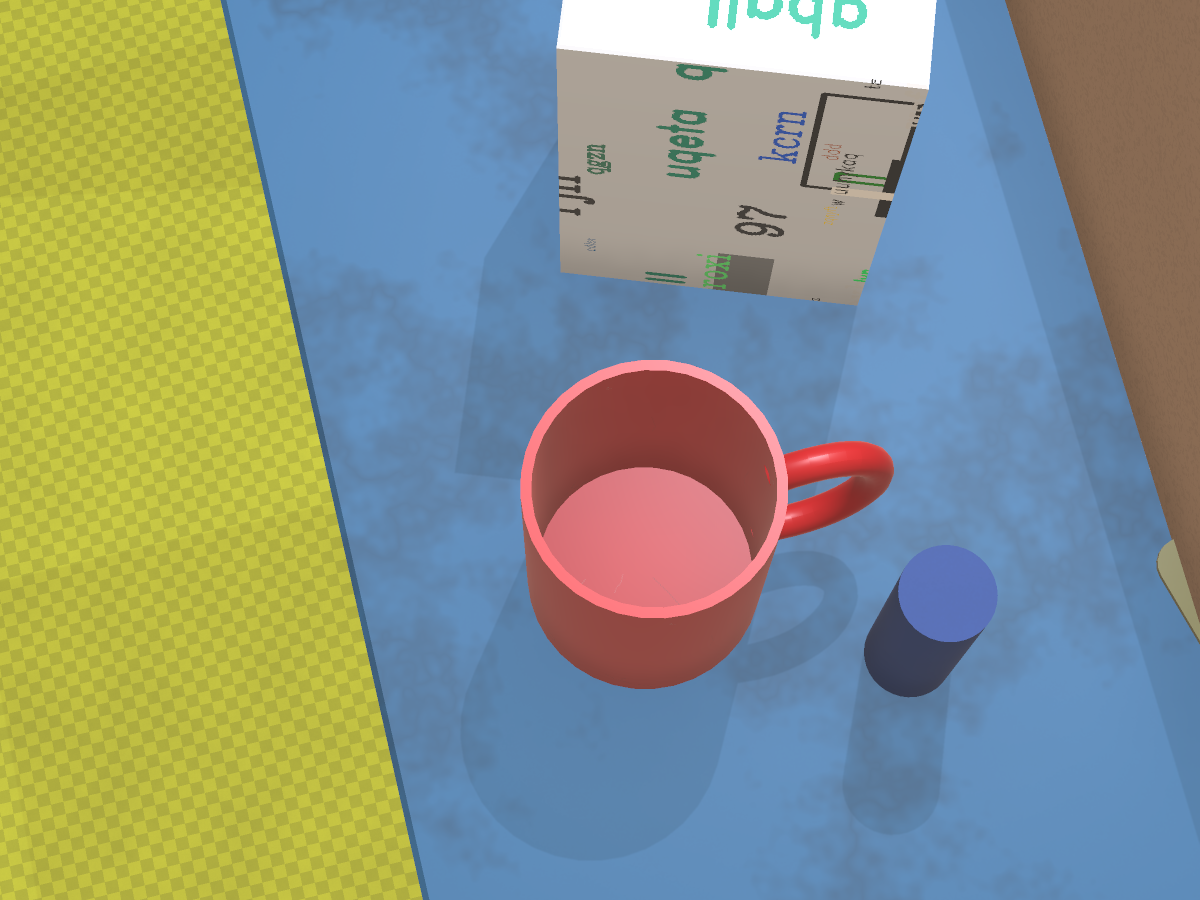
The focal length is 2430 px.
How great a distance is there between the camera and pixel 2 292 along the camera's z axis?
5.404 ft

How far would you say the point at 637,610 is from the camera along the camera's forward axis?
0.646 m

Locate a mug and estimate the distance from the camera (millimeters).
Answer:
(667, 517), 754 millimeters

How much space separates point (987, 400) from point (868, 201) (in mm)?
104

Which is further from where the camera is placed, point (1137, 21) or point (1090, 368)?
point (1090, 368)

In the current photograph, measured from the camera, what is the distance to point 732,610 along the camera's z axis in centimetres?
67.2

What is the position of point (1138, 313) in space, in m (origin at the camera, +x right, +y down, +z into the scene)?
(0.164, -0.042, 0.741)

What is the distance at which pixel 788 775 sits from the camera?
0.736 metres

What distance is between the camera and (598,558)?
2.462 feet

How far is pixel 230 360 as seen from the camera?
163.5 cm

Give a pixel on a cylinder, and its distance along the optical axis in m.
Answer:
[930, 620], 0.665 m

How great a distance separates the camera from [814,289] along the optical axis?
0.768 meters

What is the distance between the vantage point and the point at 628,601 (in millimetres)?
747

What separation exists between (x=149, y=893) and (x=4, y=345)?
0.384 metres

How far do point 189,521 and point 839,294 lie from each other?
908 mm

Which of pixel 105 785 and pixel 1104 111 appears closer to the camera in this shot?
pixel 1104 111

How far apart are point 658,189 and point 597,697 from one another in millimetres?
157

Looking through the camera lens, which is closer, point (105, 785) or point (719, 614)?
point (719, 614)

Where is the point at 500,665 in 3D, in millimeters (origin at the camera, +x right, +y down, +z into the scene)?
(-31, 66, 745)
